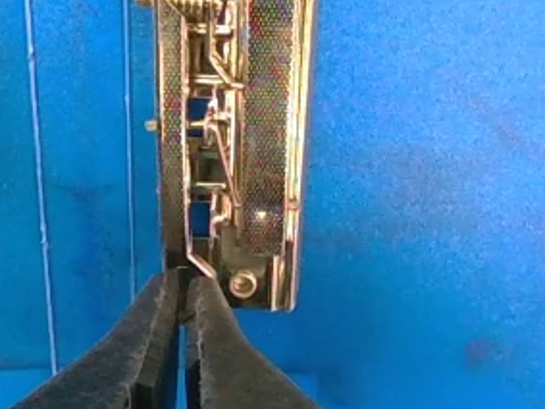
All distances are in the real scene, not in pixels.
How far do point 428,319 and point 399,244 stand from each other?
2.1 cm

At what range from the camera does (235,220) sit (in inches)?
5.85

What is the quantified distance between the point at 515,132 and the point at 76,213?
0.302ft

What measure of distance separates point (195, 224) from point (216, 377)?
0.063 m

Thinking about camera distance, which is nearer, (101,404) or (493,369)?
(101,404)

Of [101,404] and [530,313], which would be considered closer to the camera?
[101,404]

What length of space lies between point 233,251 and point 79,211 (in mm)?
34

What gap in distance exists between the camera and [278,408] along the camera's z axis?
8.3 centimetres

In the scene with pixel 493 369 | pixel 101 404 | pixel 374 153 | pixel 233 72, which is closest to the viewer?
pixel 101 404

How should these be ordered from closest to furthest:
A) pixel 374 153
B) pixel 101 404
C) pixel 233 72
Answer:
pixel 101 404
pixel 233 72
pixel 374 153

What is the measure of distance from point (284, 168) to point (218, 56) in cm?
2.5

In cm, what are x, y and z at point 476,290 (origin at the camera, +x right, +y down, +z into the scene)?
(4.5, 1.9, 17.2)

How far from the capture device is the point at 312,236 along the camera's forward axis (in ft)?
0.535

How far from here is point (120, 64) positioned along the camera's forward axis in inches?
5.70

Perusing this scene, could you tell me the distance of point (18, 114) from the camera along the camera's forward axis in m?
0.147

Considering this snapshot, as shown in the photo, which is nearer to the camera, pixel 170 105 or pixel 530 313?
pixel 170 105

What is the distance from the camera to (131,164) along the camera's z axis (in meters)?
0.153

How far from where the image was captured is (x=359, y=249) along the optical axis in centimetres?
16.5

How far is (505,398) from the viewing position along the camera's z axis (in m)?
0.184

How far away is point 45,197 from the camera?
15.4cm

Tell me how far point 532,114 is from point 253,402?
3.91 inches

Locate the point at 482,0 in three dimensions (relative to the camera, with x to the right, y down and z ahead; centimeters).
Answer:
(4.0, -3.9, 14.7)

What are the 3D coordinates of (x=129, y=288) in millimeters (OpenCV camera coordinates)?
(-31, 18, 164)
